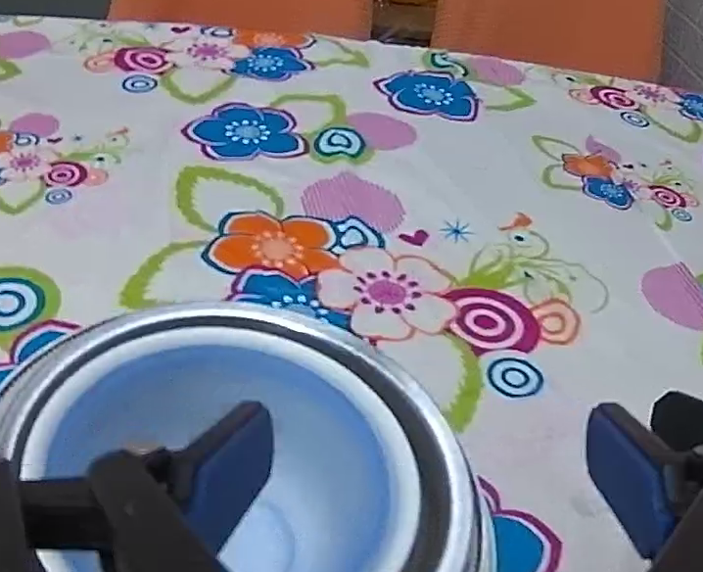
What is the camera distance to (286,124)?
492 mm

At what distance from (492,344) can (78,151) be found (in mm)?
278

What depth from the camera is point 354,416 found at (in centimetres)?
22.8

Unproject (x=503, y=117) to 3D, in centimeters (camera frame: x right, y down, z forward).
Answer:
(11.8, -13.2, 55.3)

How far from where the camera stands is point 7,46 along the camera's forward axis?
1.745ft

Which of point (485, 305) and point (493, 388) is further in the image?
point (485, 305)

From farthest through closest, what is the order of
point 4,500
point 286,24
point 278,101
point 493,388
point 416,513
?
point 286,24 → point 278,101 → point 493,388 → point 416,513 → point 4,500

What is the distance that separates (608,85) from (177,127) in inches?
16.28

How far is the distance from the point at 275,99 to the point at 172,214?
0.16 metres

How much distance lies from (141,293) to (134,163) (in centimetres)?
11.9

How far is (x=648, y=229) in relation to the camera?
45.9 centimetres

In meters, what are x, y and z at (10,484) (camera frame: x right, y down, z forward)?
(-0.046, 0.026, 0.087)

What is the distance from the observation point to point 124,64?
1.736 feet

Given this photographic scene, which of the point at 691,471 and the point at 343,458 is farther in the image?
the point at 343,458

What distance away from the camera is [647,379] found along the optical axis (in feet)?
1.14

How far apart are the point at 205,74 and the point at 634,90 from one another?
0.40 metres

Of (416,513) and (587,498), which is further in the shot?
(587,498)

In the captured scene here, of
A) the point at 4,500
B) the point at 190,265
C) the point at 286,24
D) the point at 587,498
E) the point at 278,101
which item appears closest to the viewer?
the point at 4,500

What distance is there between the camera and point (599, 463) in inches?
5.05

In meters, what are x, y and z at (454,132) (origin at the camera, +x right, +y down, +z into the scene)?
(0.074, -0.112, 0.520)

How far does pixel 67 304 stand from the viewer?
0.33 meters

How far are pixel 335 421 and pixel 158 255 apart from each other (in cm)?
17.7

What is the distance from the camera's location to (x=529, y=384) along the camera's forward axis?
0.34m
